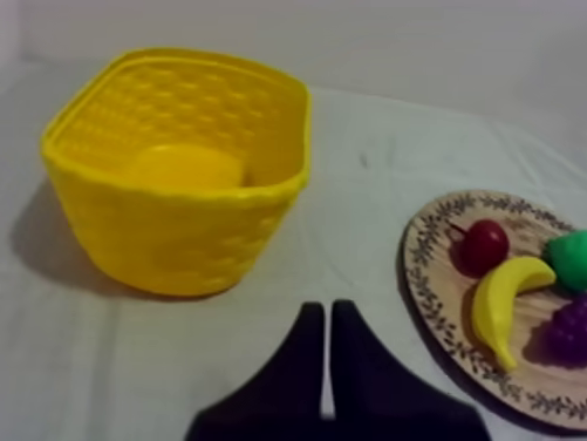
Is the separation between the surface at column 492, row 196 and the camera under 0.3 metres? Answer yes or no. No.
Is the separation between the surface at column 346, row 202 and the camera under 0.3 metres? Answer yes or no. No.
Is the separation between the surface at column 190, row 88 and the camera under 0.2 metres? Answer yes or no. No.
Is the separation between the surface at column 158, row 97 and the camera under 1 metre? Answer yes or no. Yes.
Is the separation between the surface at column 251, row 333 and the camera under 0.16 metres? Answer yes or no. No.
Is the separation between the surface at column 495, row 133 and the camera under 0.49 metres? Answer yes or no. No.
